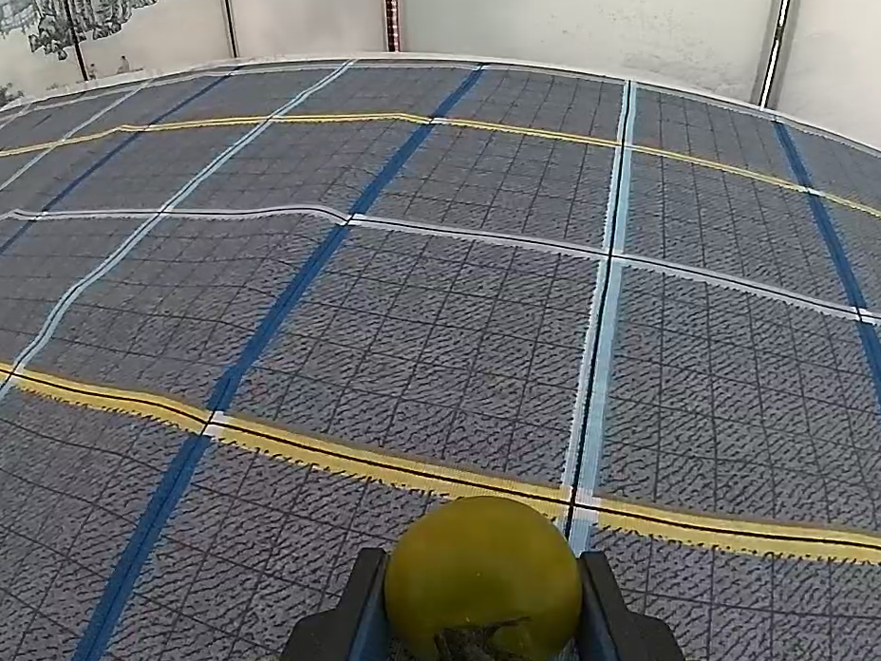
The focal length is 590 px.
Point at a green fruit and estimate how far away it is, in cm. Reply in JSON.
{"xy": [483, 581], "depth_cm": 9.7}
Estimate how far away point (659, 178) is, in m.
0.250
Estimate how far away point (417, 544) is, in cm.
10.5
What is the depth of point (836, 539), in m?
0.131
